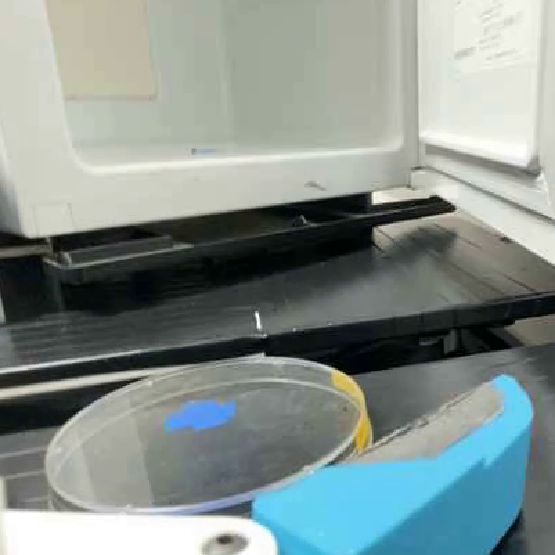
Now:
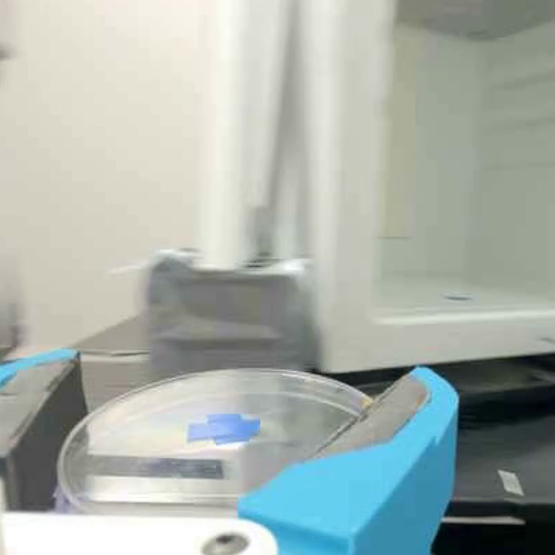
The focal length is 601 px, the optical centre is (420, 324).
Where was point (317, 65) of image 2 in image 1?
out of view
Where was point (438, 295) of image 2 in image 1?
[185, 151]
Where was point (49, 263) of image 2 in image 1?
out of view
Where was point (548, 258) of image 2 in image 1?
[314, 105]
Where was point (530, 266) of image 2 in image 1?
[299, 118]
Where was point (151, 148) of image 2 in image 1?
out of view
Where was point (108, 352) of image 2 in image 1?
out of view
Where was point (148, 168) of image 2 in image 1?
out of view
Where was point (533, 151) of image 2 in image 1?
out of view
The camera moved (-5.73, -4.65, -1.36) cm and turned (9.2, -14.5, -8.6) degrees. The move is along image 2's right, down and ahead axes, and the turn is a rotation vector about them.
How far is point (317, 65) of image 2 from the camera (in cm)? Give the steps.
Same point in image 1: out of view, so can't triangulate
Depth by eye ≈ 38.3 cm
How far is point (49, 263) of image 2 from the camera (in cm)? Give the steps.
Same point in image 1: out of view, so can't triangulate
Depth by eye ≈ 121.2 cm
